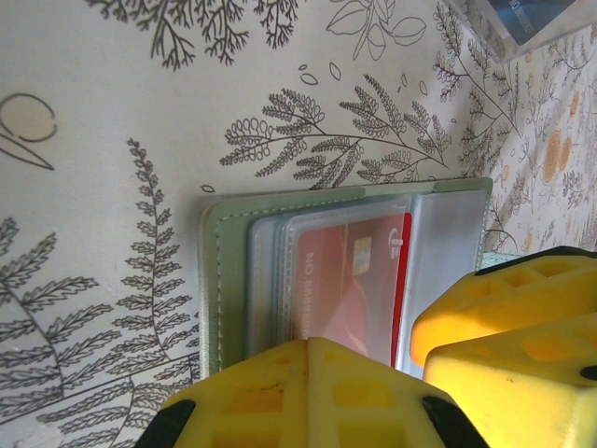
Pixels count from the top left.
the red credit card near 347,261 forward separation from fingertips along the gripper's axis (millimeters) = 18
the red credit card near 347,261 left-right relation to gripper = right
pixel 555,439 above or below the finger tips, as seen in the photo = below
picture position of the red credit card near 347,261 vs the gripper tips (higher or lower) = higher
